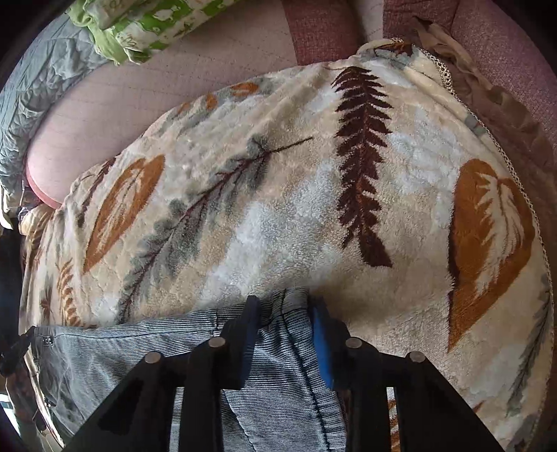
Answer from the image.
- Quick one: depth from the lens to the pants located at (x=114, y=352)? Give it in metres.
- 0.131m
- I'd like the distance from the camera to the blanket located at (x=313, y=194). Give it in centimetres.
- 14.3cm
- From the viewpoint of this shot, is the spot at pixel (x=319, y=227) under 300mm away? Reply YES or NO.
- YES
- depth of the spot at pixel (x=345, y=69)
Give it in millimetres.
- 198mm
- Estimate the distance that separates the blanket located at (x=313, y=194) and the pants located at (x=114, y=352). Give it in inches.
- 8.8in
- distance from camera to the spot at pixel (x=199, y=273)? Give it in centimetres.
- 14.2cm
